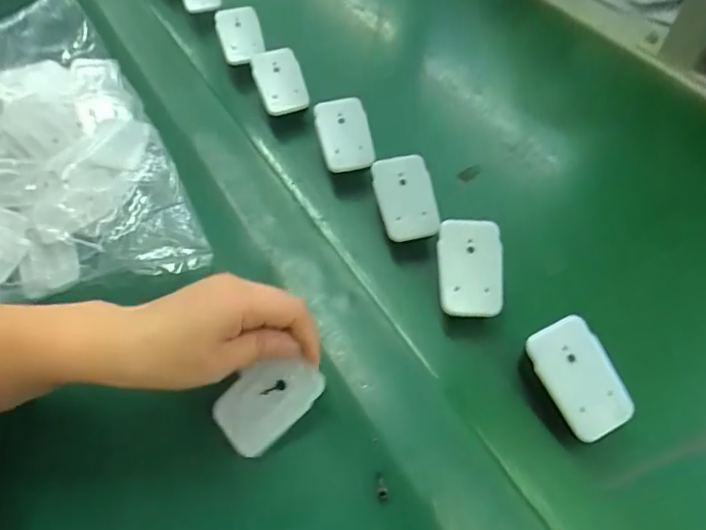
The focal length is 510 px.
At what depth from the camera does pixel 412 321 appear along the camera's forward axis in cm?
44.7

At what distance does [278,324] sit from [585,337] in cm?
18.7

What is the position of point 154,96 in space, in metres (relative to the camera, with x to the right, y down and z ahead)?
(-0.217, -0.184, 0.554)

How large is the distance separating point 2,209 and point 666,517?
543 mm

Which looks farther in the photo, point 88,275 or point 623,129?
point 623,129

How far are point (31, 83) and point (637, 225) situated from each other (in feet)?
1.93

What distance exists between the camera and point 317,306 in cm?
36.7

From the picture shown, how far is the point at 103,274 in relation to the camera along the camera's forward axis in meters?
0.36

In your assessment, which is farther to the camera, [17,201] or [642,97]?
[642,97]

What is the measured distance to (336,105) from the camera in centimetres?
40.8

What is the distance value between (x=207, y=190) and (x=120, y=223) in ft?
0.34

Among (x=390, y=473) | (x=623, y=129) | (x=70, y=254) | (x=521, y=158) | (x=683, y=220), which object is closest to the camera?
(x=390, y=473)

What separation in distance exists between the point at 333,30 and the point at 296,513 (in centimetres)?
48.8

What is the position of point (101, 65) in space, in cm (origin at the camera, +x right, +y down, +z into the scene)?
(-24.4, -19.4, 49.1)

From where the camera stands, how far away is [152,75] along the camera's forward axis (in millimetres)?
551

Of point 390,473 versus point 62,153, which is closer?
point 390,473

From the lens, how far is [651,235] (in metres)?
0.50

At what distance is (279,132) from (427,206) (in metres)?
0.18

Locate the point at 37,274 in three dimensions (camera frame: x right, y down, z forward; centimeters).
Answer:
(-24.2, 0.7, 38.8)

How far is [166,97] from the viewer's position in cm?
56.1

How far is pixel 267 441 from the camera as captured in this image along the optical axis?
1.034 ft

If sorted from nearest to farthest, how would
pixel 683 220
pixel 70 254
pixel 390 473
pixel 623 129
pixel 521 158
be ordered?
pixel 390 473, pixel 70 254, pixel 521 158, pixel 683 220, pixel 623 129

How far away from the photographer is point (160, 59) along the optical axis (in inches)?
21.58
